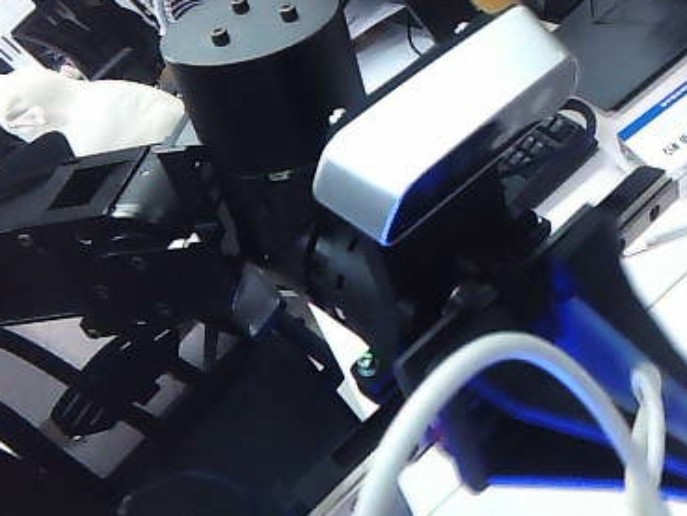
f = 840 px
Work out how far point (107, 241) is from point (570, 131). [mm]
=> 558
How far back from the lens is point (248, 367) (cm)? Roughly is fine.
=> 171
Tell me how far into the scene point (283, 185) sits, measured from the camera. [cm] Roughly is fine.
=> 28
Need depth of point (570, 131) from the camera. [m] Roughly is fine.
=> 0.78
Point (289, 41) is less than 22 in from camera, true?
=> Yes
